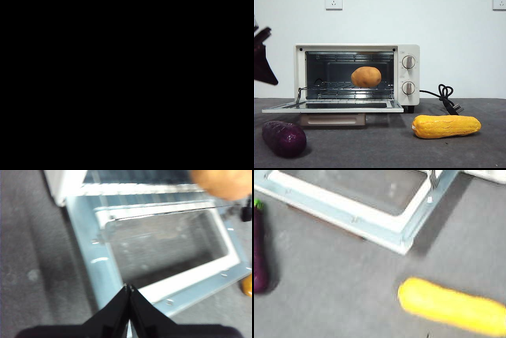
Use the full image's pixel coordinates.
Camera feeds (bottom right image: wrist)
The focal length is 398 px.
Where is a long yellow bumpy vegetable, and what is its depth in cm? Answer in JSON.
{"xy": [452, 307], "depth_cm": 43.7}
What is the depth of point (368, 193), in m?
0.599
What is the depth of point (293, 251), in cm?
56.2
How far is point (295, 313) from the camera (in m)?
0.507
